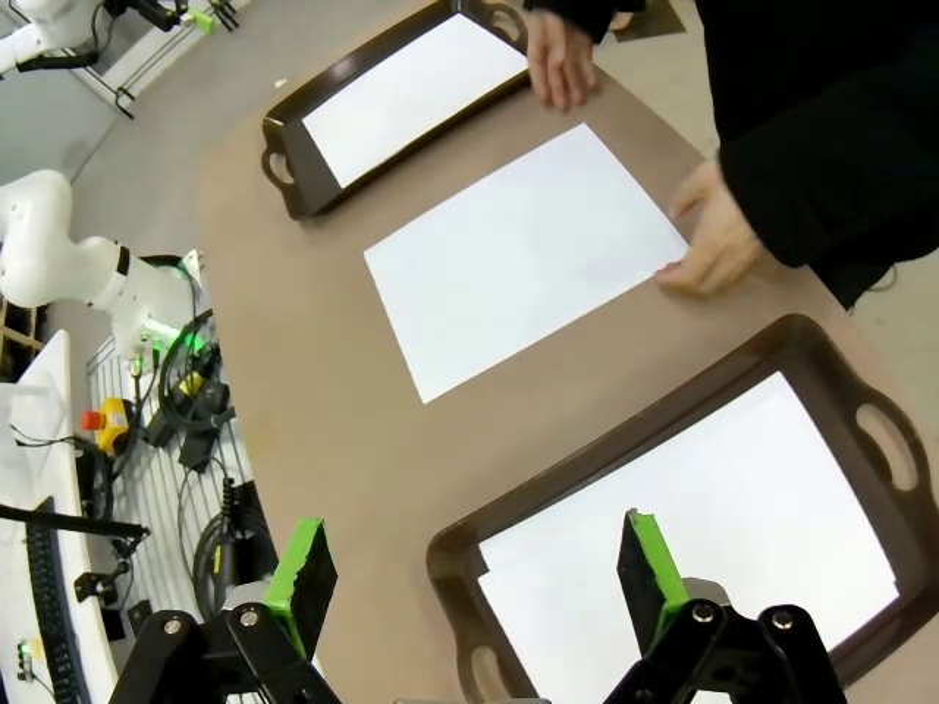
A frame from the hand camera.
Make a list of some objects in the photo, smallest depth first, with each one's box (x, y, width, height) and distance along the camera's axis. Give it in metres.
brown tray: [427, 315, 512, 389]; 0.317 m
brown tray: [261, 0, 267, 220]; 0.700 m
black keyboard: [26, 497, 65, 207]; 0.720 m

